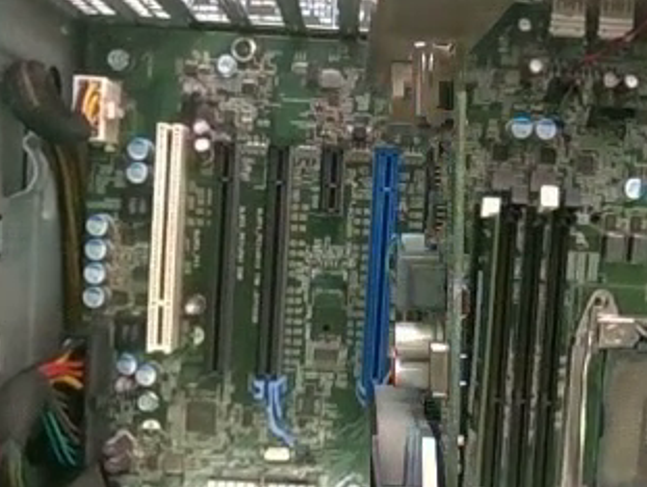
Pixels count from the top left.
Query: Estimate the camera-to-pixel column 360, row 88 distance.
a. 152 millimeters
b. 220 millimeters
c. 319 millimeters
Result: c
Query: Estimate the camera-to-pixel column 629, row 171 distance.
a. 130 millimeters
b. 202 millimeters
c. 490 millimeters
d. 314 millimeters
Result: d
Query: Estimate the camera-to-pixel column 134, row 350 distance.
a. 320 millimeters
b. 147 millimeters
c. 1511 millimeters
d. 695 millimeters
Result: a
